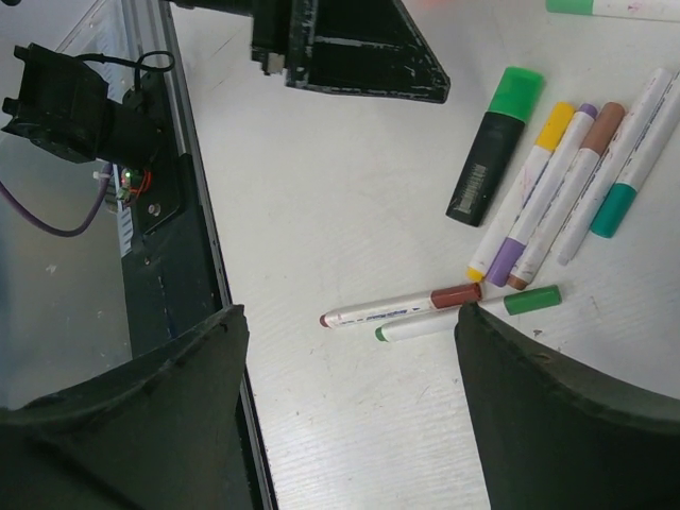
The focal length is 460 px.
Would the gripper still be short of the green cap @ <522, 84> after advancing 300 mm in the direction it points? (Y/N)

N

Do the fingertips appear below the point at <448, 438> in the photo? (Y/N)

N

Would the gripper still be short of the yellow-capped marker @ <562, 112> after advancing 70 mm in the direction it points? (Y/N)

Y

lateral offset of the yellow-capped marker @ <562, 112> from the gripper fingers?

128 mm to the right

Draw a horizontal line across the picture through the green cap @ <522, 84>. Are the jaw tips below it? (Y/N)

Y

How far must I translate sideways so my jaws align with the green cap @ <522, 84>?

107 mm to the right

